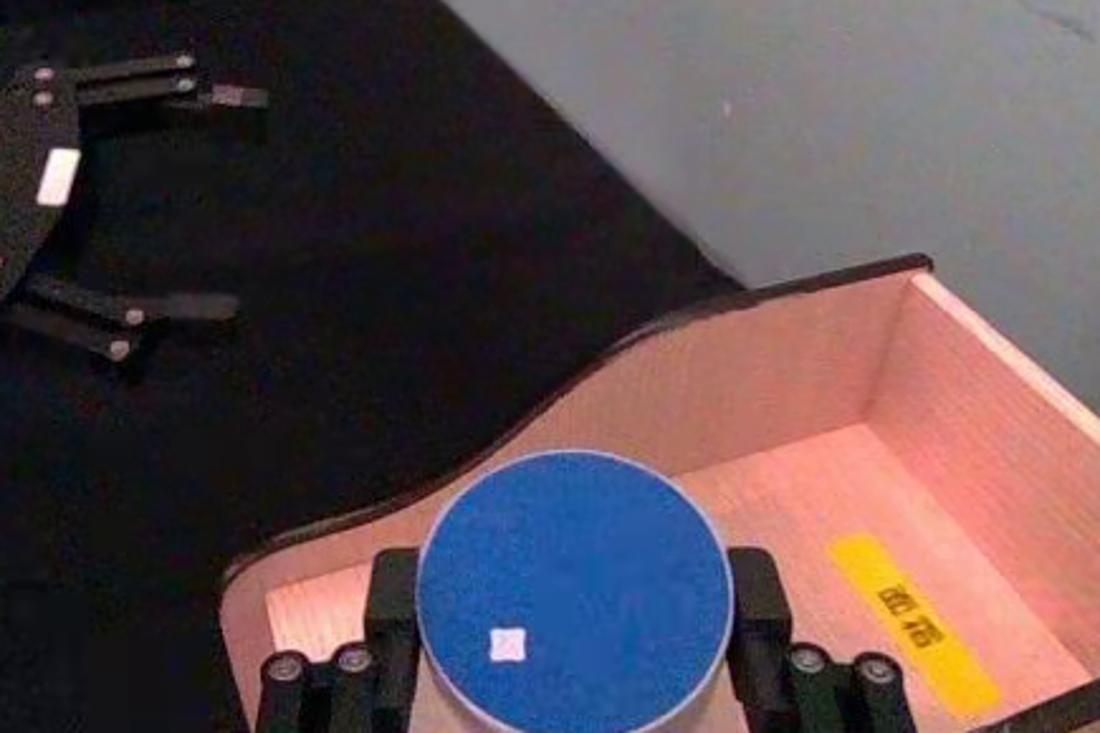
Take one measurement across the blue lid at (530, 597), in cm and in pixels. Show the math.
True size ≈ 4.6 cm
Edge pixels: (418, 597), (732, 597)
Size in the image = 732 - 418 = 314 px
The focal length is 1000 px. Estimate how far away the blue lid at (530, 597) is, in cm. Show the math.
Depth = focal length * true size / size in the image = 1000 * 4.6 / 314 = 14.6 cm
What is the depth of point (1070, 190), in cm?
30.1
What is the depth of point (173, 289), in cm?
46.1
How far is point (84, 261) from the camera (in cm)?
47.7
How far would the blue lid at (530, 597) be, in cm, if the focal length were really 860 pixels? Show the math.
Depth = focal length * true size / size in the image = 860 * 4.6 / 314 = 12.6 cm
